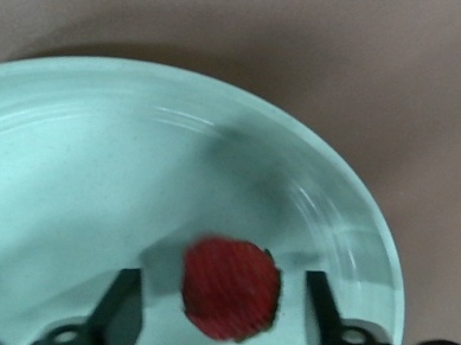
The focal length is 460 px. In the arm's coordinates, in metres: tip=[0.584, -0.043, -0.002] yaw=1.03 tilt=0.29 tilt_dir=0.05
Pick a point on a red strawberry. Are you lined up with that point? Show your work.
Red strawberry: pixel (230, 288)
Where the gripper would land: (222, 292)
Offset right in the picture ≈ 0.001 m
Offset up in the picture ≈ 0.020 m
Picture right, in the arm's axes = (cos(yaw), sin(yaw)) = (cos(1.03), sin(1.03)) = (0.515, 0.857)
Picture up, in the arm's axes = (-sin(yaw), cos(yaw)) = (-0.857, 0.515)
Move = offset right · picture right + offset up · picture up = 0.001 · (0.515, 0.857) + 0.020 · (-0.857, 0.515) = (-0.017, 0.011) m
New position = tip + move = (0.584, -0.043) + (-0.017, 0.011) = (0.567, -0.032) m
Length of the move = √((-0.017)² + 0.011²) = 0.02025 m
Lined up (within 0.02 m)? 0.02025 ≥ 0.02, so no
